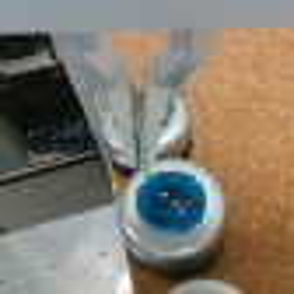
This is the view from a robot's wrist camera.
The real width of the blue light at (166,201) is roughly four centimetres.
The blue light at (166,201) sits twenty-one centimetres from the camera.
